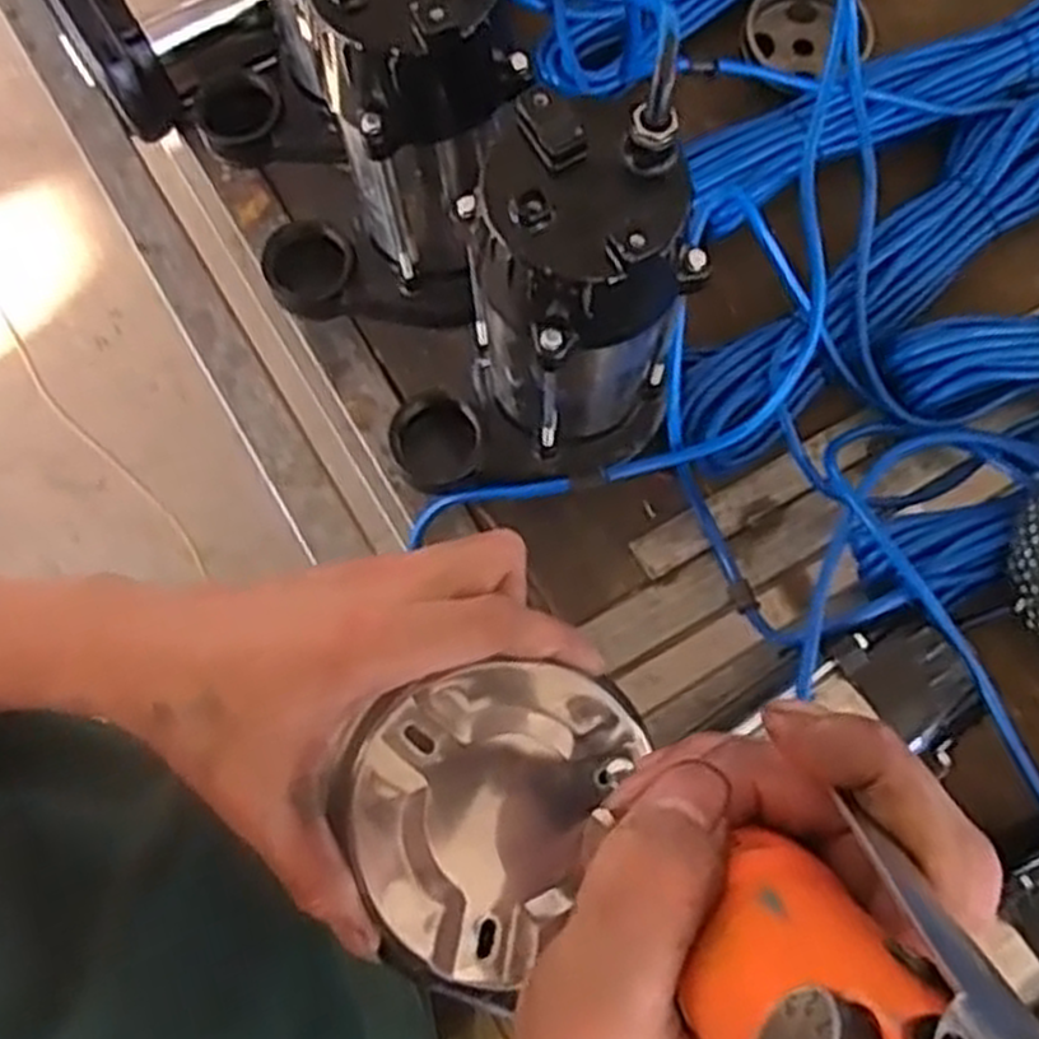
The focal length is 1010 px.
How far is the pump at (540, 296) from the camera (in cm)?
49.1
